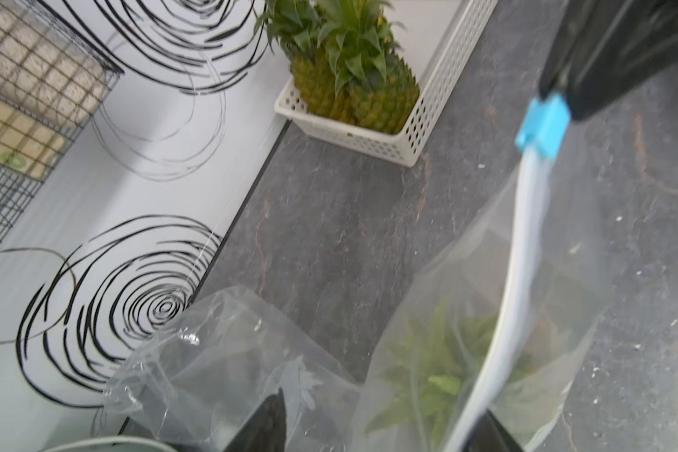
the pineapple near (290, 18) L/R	Left.
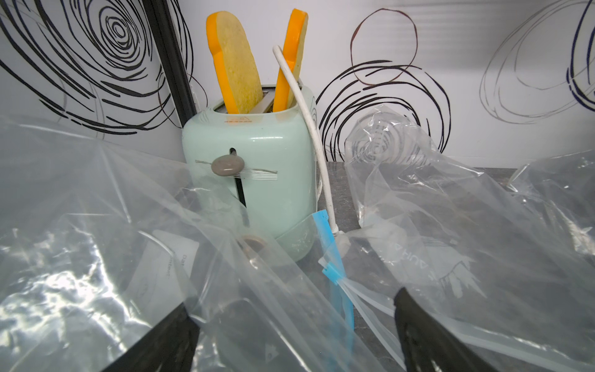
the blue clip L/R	Right.
